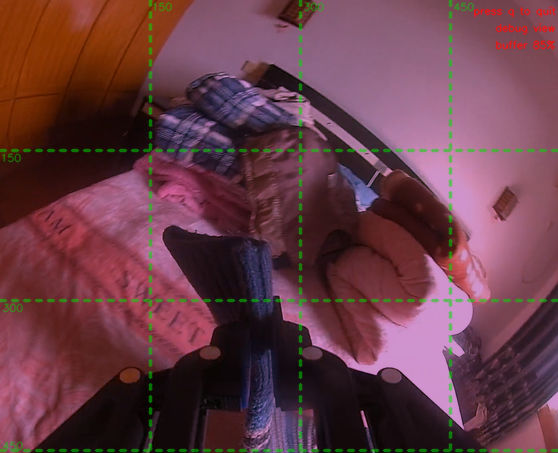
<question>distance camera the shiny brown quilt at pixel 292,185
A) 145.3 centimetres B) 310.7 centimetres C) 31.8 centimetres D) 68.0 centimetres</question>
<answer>D</answer>
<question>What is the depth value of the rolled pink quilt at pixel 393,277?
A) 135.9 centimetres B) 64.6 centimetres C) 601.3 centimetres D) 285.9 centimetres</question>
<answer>B</answer>
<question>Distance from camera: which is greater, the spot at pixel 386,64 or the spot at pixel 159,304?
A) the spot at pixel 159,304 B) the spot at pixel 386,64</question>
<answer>B</answer>
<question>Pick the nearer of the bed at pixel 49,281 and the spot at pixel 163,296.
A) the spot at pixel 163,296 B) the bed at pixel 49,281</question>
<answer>B</answer>
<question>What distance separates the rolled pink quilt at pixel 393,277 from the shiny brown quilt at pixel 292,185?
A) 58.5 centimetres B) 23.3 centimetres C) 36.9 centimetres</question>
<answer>C</answer>
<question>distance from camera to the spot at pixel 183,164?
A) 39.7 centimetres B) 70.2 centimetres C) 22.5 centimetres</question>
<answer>B</answer>
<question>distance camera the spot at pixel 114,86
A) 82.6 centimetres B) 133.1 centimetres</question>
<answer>B</answer>
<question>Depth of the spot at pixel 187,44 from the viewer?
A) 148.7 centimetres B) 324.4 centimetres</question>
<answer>A</answer>
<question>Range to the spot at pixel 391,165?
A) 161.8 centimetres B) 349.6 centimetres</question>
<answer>A</answer>
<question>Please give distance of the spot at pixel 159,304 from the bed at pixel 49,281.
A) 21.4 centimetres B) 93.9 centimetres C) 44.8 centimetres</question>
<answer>A</answer>
